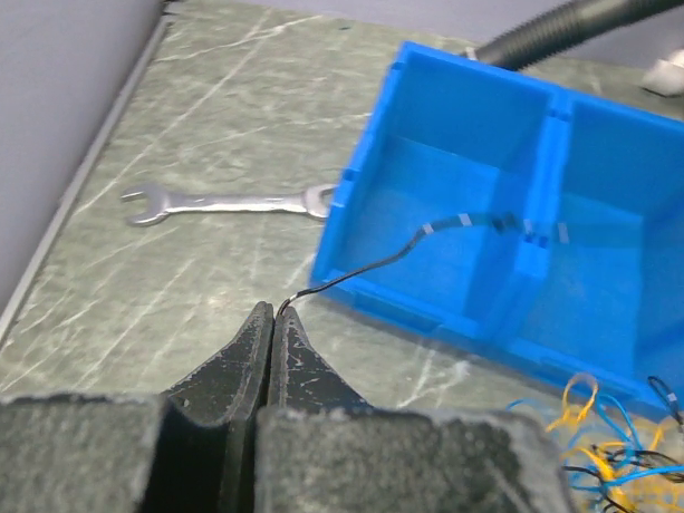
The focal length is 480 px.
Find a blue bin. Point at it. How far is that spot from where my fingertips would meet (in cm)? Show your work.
Where the fingertips would meet: at (279, 313), depth ≈ 14.9 cm
Blue bin: at (610, 296), depth ≈ 45.4 cm
Forward = object depth − fingertip depth = 45.4 − 14.9 = 30.5 cm
Right of the fingertips ≈ 30.2 cm
Down from the fingertips ≈ 1.9 cm
Straight-line distance = √(forward² + right² + down²) = √(30.5² + 30.2² + 1.9²) = 43.0 cm
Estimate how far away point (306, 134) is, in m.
0.539
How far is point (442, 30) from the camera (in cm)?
62.5
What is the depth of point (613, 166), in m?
0.462
